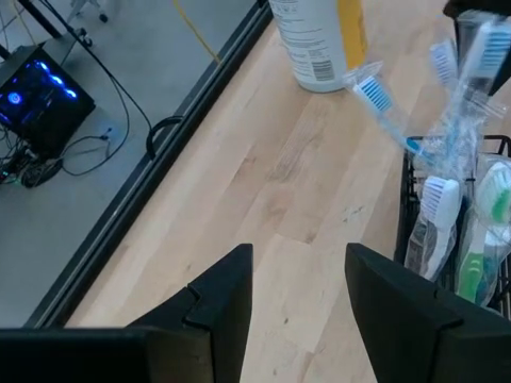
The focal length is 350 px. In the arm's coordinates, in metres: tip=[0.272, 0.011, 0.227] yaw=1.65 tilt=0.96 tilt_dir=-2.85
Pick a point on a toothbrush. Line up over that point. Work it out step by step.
Toothbrush: pixel (441, 197)
Going straight down, the gripper lands at: (357, 360)
Offset right in the image ≈ 0.060 m
Offset up in the image ≈ 0.045 m
Image right, in the arm's axes = (cos(yaw), sin(yaw)) = (cos(1.65), sin(1.65)) = (-0.079, 0.997)
Image up, in the arm's axes = (-sin(yaw), cos(yaw)) = (-0.997, -0.079)
Move = offset right × image right + offset up × image up = 0.060 × (-0.079, 0.997) + 0.045 × (-0.997, -0.079) = (-0.050, 0.056) m
New position = tip + move = (0.272, 0.011) + (-0.050, 0.056) = (0.222, 0.067) m
Length of the move = √((-0.050)² + 0.056²) = 0.075 m
Lined up to begin with (within 0.02 m)? 0.075 ≥ 0.02, so no
